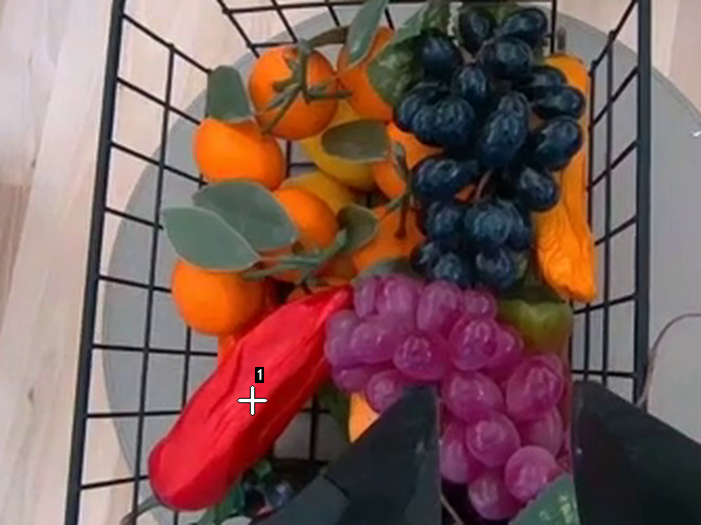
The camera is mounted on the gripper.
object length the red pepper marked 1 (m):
0.120
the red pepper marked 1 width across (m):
0.041
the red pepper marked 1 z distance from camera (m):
0.295
